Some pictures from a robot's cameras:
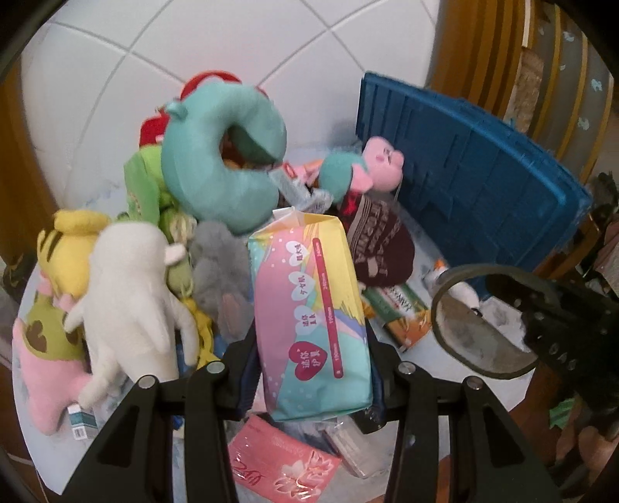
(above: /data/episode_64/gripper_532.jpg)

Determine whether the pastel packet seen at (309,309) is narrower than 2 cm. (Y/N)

N

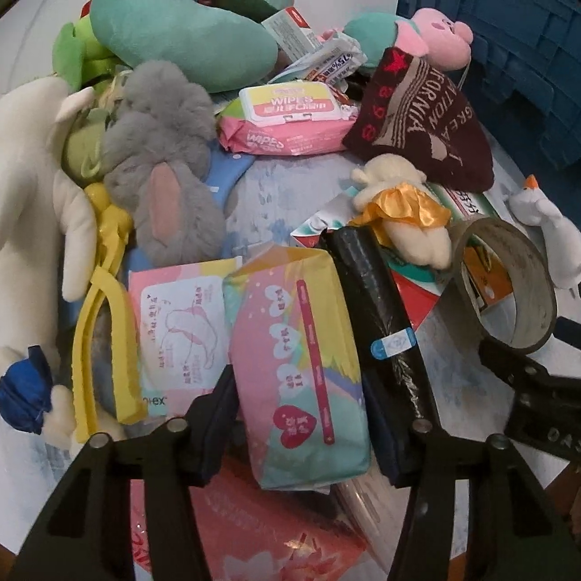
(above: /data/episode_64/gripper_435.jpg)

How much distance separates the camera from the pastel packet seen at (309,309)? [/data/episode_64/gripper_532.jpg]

9.1 cm

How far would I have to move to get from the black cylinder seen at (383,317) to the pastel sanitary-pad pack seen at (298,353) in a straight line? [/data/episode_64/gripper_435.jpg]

6.1 cm

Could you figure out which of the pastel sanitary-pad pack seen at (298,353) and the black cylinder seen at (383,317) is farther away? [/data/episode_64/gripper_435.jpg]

the black cylinder

